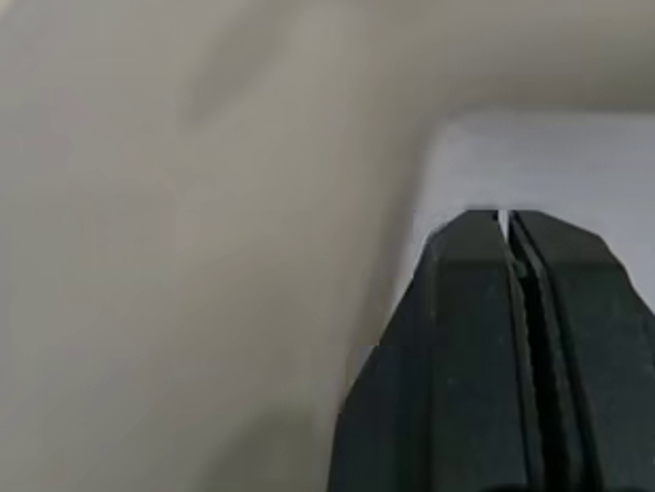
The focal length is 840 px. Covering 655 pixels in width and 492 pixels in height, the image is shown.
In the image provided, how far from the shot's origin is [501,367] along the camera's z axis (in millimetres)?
65

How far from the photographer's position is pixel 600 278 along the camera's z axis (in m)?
0.073

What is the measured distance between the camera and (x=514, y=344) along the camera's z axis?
0.222 feet

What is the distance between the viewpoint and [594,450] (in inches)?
2.31

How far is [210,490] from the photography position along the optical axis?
17.4cm

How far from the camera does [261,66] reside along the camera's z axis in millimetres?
291

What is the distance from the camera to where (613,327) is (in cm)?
6.8

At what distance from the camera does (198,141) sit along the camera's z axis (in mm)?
268

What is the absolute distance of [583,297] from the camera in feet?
0.231
